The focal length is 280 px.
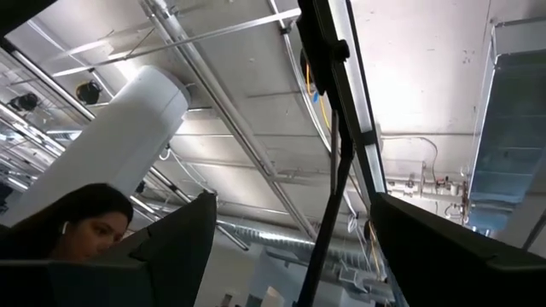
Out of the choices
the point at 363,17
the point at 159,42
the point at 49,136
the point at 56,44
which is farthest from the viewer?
the point at 49,136

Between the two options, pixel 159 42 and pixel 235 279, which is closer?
pixel 159 42

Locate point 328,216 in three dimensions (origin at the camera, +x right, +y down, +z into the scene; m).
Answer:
(0.175, 0.186, 0.835)

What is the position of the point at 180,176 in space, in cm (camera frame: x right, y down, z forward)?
(-128.6, 31.2, 391.1)

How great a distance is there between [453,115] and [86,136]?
9.050ft

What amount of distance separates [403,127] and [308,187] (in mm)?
1344

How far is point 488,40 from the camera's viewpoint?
3.918 feet

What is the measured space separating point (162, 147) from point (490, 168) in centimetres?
252.3

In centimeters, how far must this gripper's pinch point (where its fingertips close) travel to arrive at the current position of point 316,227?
363.5

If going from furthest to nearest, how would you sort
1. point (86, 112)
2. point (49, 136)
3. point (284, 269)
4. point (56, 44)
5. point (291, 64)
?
point (284, 269) → point (49, 136) → point (86, 112) → point (56, 44) → point (291, 64)

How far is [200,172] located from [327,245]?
3070mm

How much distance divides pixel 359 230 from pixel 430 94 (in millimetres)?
2006

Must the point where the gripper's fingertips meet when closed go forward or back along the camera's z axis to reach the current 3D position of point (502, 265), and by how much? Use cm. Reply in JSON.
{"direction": "back", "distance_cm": 5.5}

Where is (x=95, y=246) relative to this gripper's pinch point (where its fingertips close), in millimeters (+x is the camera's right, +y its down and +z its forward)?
(-497, 233, 645)

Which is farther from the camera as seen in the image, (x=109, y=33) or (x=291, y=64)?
(x=109, y=33)

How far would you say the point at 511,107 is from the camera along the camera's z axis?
1.118 meters

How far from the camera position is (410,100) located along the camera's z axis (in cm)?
157.0

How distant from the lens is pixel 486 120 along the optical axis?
1.202 m

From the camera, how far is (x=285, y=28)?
1.554 meters

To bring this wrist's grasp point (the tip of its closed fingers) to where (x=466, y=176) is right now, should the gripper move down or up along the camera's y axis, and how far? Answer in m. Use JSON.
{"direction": "down", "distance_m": 0.123}

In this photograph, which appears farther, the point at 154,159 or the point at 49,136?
the point at 49,136

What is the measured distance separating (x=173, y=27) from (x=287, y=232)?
3.087 metres

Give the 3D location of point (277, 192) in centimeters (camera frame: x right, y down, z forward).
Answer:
(7.5, 42.0, 310.5)

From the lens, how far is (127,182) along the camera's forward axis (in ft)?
7.737

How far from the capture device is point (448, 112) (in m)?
1.539

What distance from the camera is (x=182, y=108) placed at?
263.6cm

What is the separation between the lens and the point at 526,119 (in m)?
1.129
